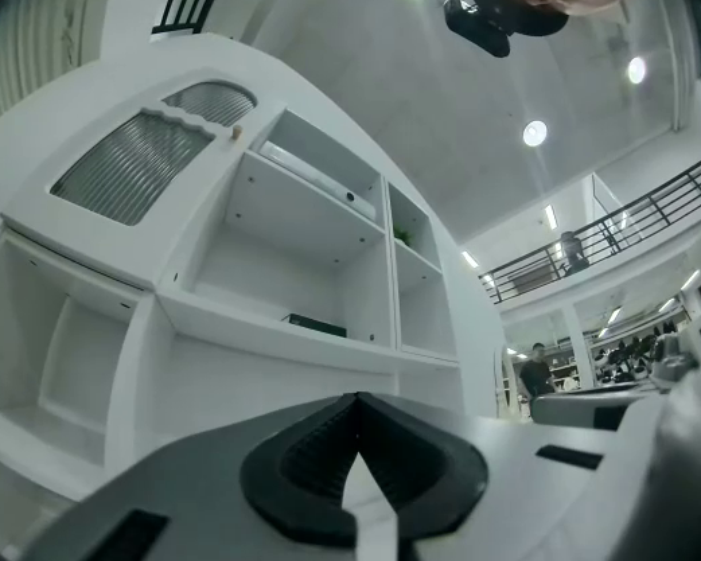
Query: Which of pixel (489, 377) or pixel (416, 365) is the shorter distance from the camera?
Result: The nearer one is pixel (416, 365).
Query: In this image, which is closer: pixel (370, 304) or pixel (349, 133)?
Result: The closer one is pixel (370, 304).
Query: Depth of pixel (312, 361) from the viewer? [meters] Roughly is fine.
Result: 0.5 m or so.
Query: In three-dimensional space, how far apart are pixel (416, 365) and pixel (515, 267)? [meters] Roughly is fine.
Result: It's about 4.5 m.
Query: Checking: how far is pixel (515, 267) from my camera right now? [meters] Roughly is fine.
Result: Looks like 3.5 m.
